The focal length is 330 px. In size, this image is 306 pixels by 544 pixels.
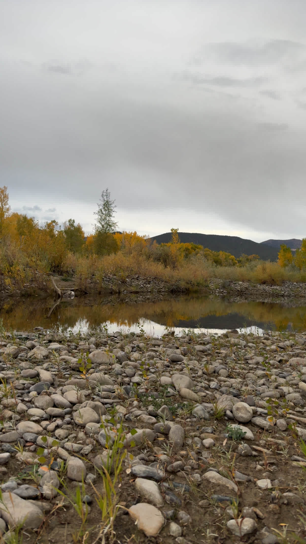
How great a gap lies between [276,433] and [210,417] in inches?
21.5

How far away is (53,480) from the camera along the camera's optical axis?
6.14 feet

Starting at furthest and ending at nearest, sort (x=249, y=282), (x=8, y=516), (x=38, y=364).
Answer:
1. (x=249, y=282)
2. (x=38, y=364)
3. (x=8, y=516)

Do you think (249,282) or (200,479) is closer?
(200,479)

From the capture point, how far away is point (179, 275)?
20.2m

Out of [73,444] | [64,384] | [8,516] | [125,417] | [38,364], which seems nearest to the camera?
[8,516]

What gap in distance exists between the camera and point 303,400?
3.29 m

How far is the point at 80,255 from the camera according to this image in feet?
64.1

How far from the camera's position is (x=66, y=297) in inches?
552

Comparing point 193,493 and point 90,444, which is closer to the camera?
point 193,493

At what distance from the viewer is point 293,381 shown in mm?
3789

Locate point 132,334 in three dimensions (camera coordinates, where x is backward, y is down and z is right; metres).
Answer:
(-6.41, 1.21, -0.40)

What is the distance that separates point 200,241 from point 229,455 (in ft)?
246

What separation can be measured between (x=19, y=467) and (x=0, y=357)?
8.26ft

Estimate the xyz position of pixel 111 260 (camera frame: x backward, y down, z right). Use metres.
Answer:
(-19.00, -0.64, -2.35)

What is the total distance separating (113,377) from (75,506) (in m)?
2.25

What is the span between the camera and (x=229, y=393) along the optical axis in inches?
133

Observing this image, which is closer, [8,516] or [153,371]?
[8,516]

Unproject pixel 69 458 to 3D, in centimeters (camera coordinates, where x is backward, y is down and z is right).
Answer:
(-211, 118, -53)

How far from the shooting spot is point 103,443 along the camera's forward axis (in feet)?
7.45

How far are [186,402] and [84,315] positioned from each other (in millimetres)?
6894

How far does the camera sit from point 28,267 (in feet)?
47.5

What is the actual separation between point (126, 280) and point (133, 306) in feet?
19.5
